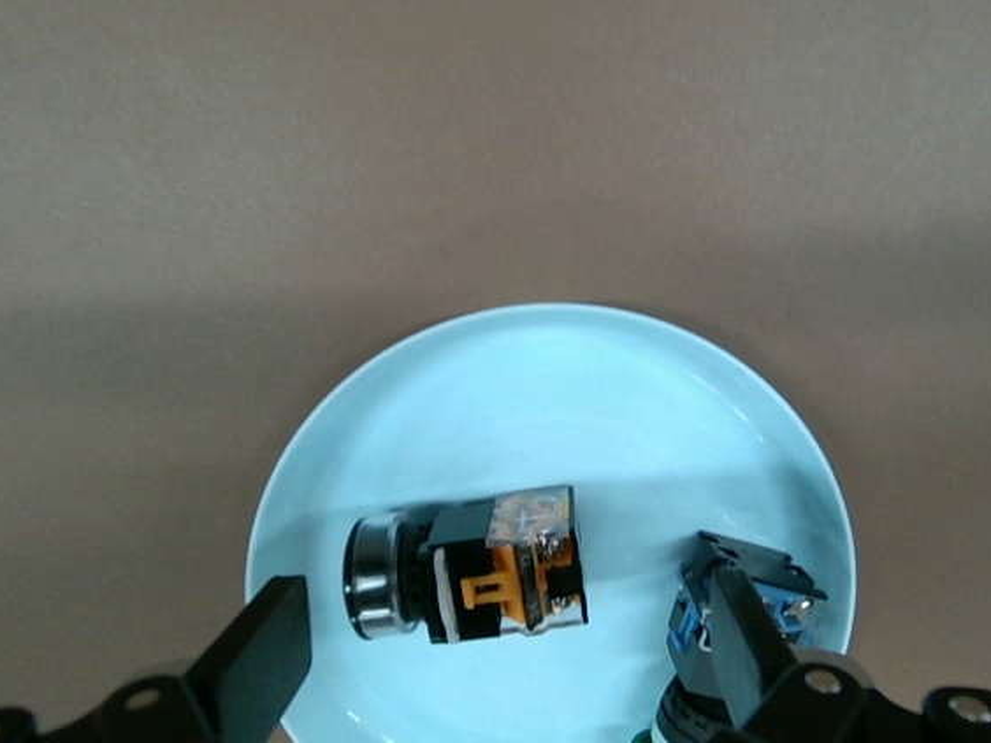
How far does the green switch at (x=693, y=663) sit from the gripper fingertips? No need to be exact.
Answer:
Estimated at 3 inches.
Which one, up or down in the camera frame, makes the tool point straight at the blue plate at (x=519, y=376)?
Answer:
Up in the wrist-cam view.
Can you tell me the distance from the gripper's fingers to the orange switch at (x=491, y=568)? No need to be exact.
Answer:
About 1 inch.
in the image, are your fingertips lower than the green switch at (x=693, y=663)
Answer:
No.
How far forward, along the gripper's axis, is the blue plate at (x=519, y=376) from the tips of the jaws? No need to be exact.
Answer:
About 2 inches.
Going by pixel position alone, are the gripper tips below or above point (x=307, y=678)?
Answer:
In the shot, the gripper tips are above point (x=307, y=678).
